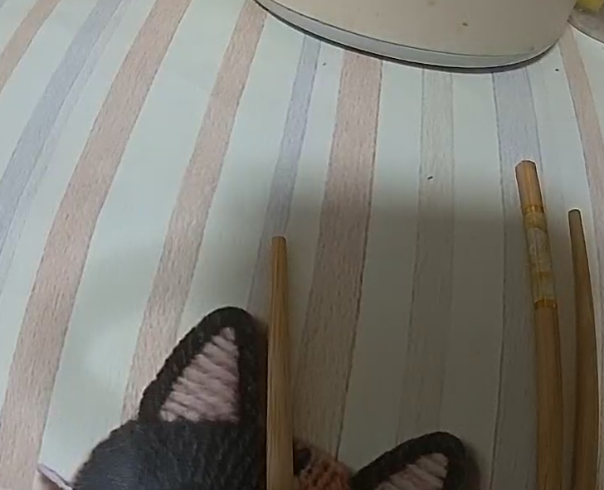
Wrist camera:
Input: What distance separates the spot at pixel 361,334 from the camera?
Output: Looks like 13 cm.
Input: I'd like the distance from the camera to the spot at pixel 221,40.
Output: 18 cm.
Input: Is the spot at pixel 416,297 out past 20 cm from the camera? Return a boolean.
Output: false
